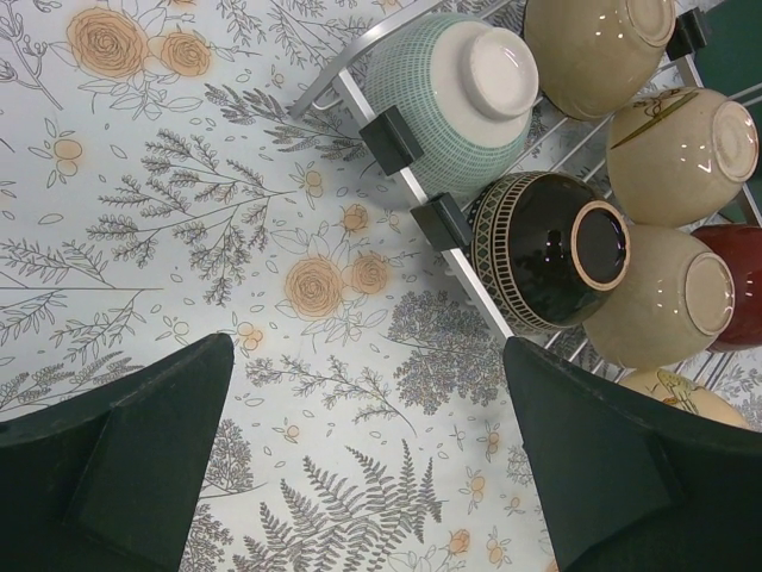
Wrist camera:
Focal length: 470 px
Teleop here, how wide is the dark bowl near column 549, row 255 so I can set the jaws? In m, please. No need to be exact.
0.09 meters
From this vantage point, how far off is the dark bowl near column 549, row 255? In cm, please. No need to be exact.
27 centimeters
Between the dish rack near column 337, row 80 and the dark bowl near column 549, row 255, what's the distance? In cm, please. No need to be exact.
15 centimeters
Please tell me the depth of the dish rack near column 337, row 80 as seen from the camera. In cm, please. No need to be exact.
25 centimeters
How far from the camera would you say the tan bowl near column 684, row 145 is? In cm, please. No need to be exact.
33 centimeters
